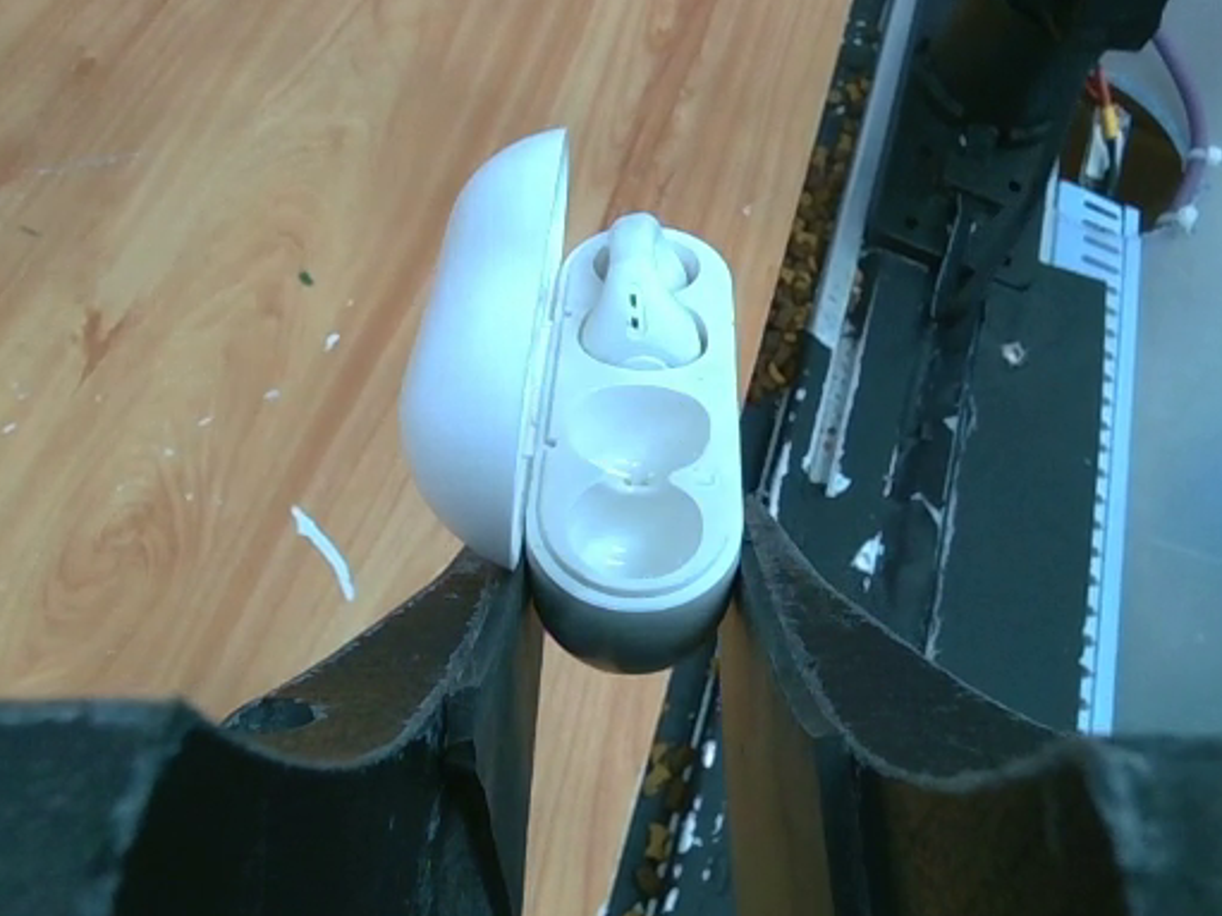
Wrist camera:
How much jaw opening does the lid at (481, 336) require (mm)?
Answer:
13 mm.
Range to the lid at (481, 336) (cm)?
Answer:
10.6 cm.
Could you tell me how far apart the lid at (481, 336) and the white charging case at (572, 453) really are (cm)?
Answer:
1.8 cm.
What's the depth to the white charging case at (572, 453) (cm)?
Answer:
11.6 cm.
